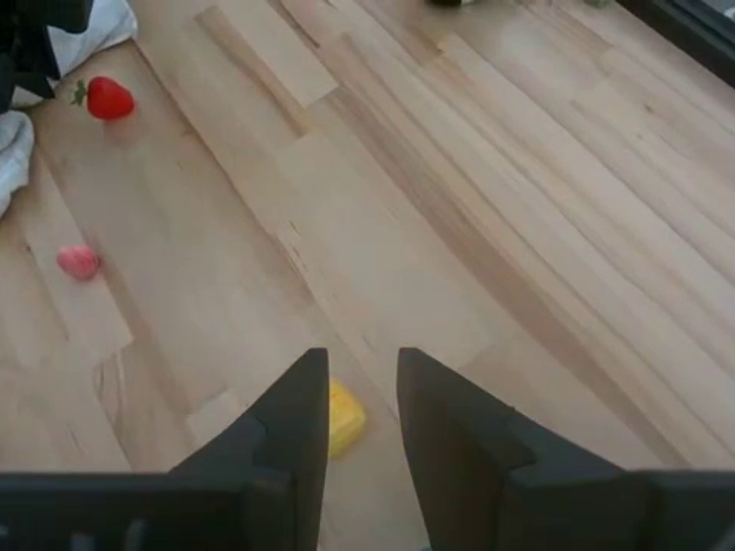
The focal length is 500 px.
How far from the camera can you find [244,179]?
1.425 ft

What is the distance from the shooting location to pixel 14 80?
341mm

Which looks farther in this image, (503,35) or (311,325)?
(503,35)

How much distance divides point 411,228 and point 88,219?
0.950 feet

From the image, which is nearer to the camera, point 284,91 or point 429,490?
point 429,490

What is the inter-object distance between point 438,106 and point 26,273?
1.301ft

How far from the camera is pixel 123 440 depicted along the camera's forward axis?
0.360m

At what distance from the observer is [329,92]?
46.3 centimetres

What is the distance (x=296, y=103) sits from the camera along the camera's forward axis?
46.1 cm

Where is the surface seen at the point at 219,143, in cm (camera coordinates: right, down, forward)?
(-13.7, -12.3, 45.0)

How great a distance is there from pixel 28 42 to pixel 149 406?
0.989ft

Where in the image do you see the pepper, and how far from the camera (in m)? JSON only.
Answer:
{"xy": [345, 417], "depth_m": 0.323}

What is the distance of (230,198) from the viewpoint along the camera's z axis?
42.9 cm

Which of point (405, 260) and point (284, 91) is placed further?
point (284, 91)

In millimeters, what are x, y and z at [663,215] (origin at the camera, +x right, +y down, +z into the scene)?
(229, -47, 405)

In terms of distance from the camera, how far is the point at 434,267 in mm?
398

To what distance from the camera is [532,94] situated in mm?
451

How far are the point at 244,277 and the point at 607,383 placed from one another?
0.282 meters
